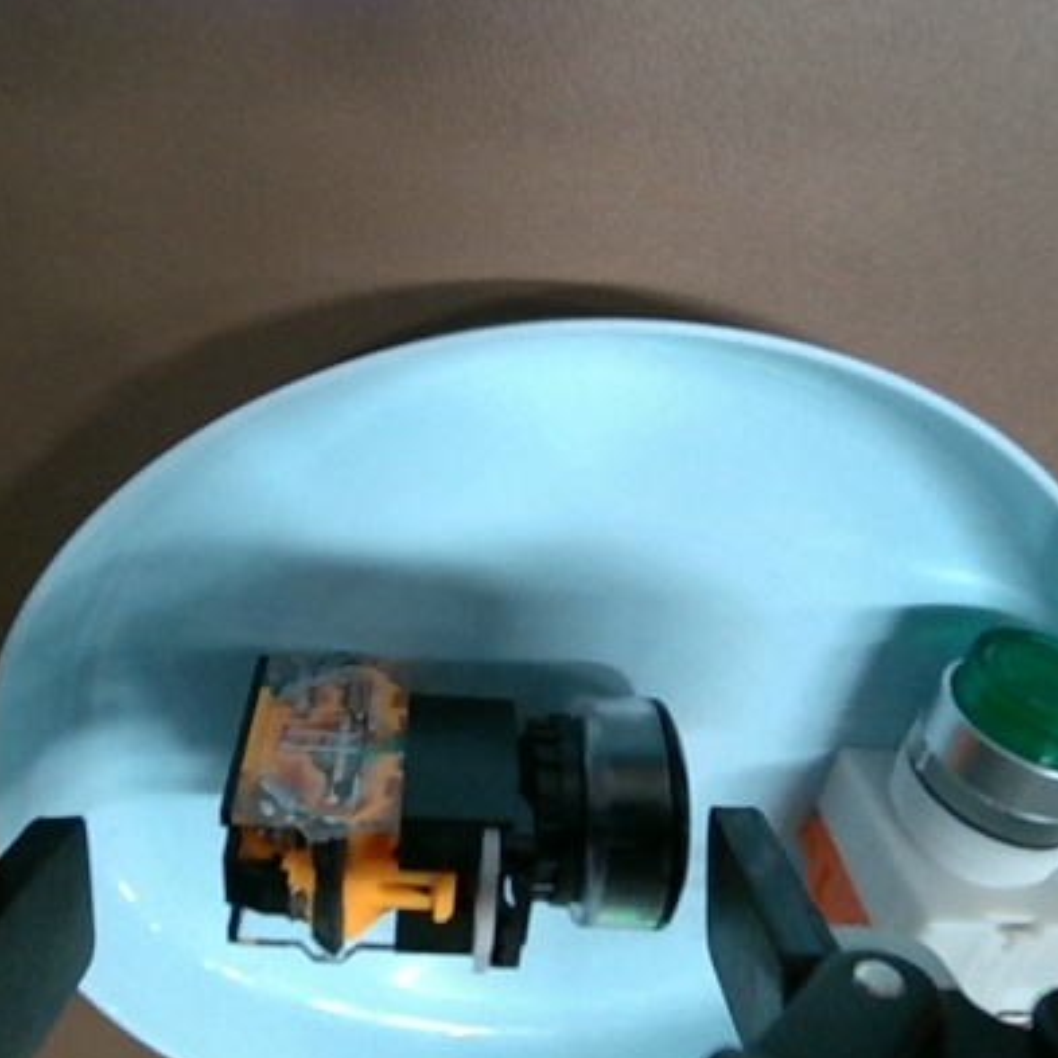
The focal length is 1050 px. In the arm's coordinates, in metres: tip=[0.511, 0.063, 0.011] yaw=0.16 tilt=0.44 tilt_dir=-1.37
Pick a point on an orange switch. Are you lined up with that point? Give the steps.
Orange switch: at (448, 806)
Where the gripper would land: (406, 833)
Error right in the image ≈ 0.008 m
Error up in the image ≈ 0.017 m
Image right, in the arm's axes = (cos(yaw), sin(yaw)) = (cos(0.16), sin(0.16)) = (0.987, 0.159)
Image up, in the arm's axes = (-sin(yaw), cos(yaw)) = (-0.159, 0.987)
Move = error right · image right + error up · image up = 0.008 · (0.987, 0.159) + 0.017 · (-0.159, 0.987) = (0.005, 0.018) m
Target = tip + move = (0.511, 0.063) + (0.005, 0.018) = (0.516, 0.081) m
Length of the move = √(0.005² + 0.018²) = 0.019 m
Lined up (within 0.02 m)? 0.019 < 0.02, so yes
